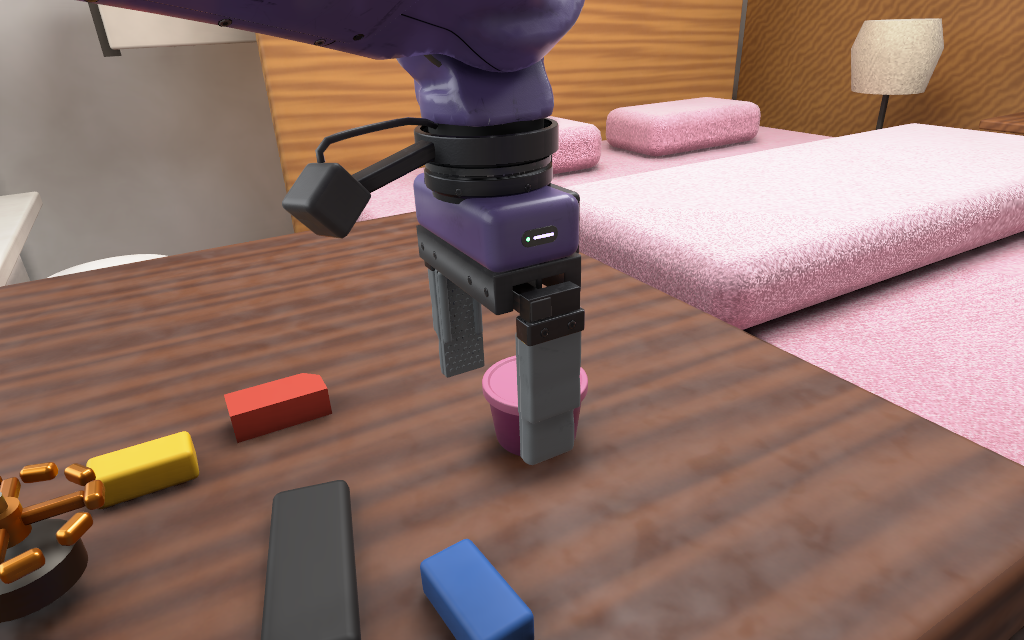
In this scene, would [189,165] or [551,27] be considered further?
[189,165]

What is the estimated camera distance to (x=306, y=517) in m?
0.473

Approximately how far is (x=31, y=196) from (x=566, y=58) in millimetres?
1949

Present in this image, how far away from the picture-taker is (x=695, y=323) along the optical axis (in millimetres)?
779

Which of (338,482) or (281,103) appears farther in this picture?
(281,103)

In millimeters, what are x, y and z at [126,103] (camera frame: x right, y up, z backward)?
(-1540, 865, -2505)

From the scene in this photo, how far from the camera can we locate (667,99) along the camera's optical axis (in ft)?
9.279

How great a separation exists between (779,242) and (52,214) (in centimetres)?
274.3

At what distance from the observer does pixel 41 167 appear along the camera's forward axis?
8.024 feet

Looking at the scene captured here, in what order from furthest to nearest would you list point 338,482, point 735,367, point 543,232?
point 735,367 > point 338,482 > point 543,232

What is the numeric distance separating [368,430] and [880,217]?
1010 mm

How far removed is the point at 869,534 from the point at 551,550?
0.234 metres

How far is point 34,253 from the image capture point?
2536mm

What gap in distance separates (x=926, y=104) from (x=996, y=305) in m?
2.268

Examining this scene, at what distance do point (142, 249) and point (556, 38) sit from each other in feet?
9.692

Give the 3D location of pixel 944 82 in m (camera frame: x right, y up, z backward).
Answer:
(1.910, 1.049, -2.769)

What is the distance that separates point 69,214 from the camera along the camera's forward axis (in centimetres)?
254.6

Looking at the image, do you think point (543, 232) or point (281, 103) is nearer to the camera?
point (543, 232)

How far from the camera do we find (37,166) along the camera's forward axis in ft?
8.000

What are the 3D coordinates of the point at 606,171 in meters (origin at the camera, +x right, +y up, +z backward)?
(0.317, 0.498, -2.100)

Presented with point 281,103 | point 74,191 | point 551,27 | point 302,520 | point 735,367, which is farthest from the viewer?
point 74,191

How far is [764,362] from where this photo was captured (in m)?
0.688

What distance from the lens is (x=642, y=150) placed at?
2.276m
